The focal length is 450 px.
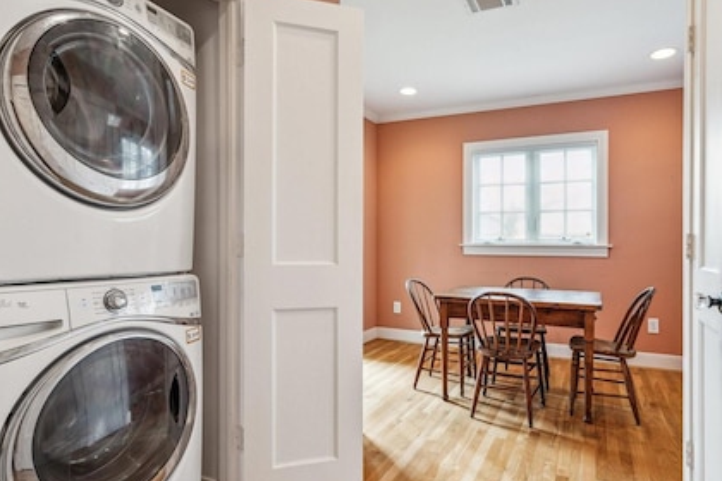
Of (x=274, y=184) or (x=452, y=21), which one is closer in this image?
(x=274, y=184)

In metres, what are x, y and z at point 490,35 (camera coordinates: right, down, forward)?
(0.91, -1.42, 3.13)

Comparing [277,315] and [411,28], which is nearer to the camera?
[277,315]

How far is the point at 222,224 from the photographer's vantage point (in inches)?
68.7

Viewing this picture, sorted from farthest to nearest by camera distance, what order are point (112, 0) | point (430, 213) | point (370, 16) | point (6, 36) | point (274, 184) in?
point (430, 213), point (370, 16), point (274, 184), point (112, 0), point (6, 36)

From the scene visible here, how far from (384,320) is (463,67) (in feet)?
9.04

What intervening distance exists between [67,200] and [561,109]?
13.7 ft

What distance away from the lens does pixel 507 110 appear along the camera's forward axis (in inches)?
176

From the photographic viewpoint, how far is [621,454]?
7.09ft

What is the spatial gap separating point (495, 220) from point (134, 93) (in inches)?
146

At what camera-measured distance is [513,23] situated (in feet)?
9.71

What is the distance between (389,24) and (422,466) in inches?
107

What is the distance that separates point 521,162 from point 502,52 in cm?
132

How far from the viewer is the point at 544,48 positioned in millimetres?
3310

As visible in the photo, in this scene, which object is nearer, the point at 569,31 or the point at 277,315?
the point at 277,315

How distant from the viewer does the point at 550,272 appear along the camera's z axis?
4.20 meters

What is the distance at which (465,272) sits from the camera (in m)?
4.63

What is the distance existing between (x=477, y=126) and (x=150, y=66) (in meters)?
3.71

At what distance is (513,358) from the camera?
2.66 meters

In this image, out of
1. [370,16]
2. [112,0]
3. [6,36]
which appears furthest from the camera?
[370,16]

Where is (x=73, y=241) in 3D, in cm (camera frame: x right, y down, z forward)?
(-76, 1, 126)

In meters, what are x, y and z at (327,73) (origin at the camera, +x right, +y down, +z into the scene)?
(-0.12, -0.64, 1.77)

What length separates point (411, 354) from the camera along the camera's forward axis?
171 inches
